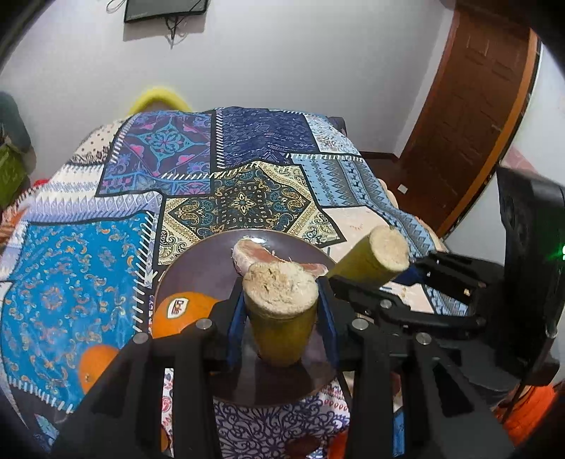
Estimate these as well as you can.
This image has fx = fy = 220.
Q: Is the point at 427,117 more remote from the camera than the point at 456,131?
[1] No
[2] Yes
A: 2
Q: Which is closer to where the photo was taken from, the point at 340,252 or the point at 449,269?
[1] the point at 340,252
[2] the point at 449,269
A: 2
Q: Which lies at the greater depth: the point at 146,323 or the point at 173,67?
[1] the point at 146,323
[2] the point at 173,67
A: 2
